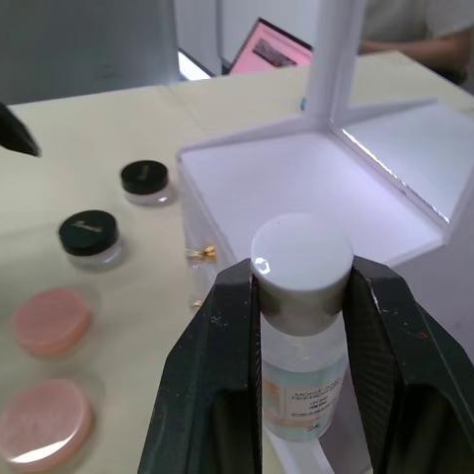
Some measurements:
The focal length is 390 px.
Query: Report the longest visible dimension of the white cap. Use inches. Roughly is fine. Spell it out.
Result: one inch
